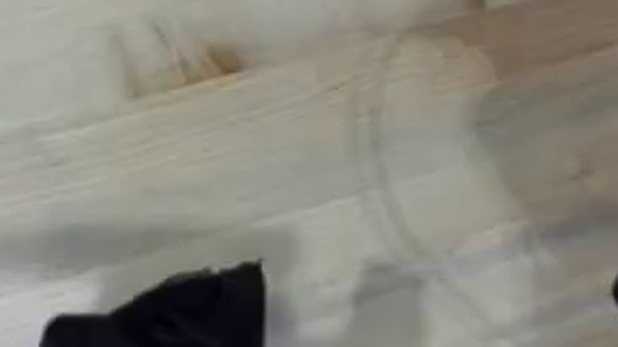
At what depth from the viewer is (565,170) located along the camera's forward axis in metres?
0.521

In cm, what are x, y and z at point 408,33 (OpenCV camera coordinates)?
(6.3, -8.9, 50.9)

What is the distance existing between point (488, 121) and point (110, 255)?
25.3 cm

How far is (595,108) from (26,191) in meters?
0.366

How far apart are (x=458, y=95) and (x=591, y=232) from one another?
12.6cm

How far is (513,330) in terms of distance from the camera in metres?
0.499

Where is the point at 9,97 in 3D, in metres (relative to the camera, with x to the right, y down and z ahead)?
(-0.174, -0.044, 0.449)

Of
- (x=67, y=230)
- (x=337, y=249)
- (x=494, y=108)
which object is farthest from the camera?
(x=494, y=108)

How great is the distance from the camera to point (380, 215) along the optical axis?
1.606 feet

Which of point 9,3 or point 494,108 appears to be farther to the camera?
point 494,108

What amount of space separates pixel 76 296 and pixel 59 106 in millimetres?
112

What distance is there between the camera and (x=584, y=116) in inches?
20.83

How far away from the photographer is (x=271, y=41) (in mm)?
488

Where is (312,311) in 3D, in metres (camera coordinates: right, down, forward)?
(0.002, 0.084, 0.472)

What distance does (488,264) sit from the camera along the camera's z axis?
501 mm

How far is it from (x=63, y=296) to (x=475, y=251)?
0.255 metres

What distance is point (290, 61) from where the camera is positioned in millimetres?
489

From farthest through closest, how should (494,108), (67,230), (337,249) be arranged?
(494,108), (337,249), (67,230)

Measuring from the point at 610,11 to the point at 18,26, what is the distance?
382 millimetres

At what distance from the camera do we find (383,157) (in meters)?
0.495

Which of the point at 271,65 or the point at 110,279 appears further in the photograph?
the point at 271,65

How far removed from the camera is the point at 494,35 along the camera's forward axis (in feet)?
1.714

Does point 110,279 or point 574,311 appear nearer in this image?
point 110,279
